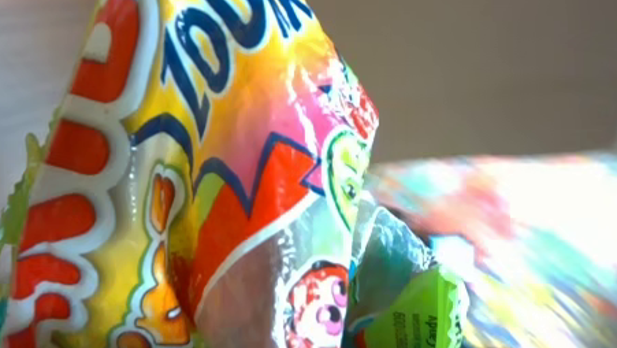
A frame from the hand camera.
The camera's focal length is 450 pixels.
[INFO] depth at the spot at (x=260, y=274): 2.9 inches.
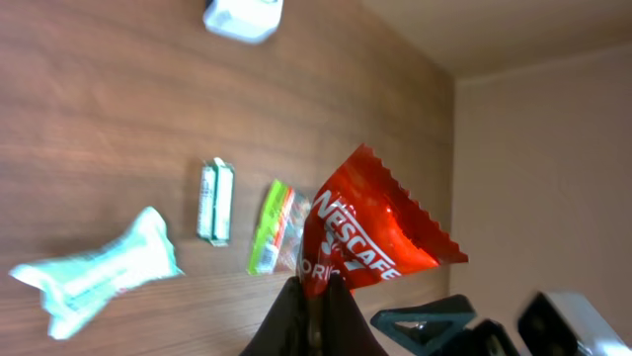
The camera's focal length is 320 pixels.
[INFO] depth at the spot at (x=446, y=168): 37.1 inches.
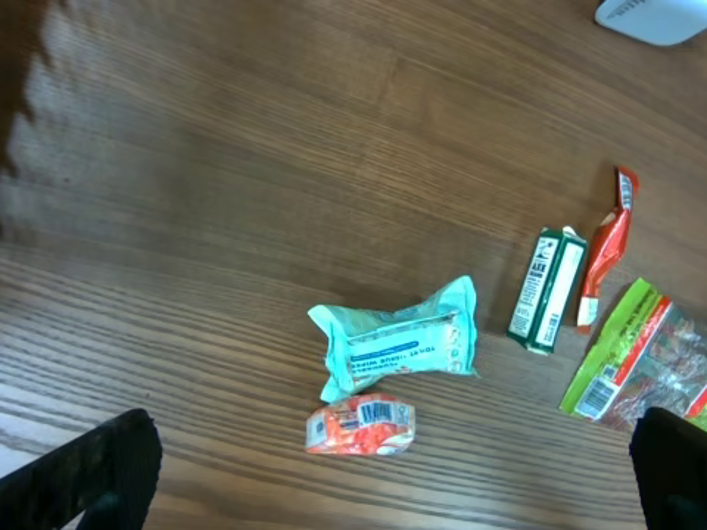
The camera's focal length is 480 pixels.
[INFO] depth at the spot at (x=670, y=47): 15.5 inches.
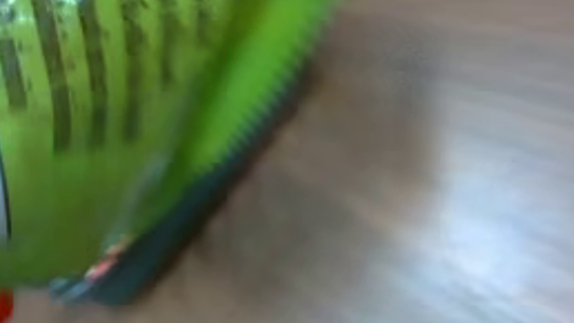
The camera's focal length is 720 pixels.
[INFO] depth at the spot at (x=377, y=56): 27.1 inches.
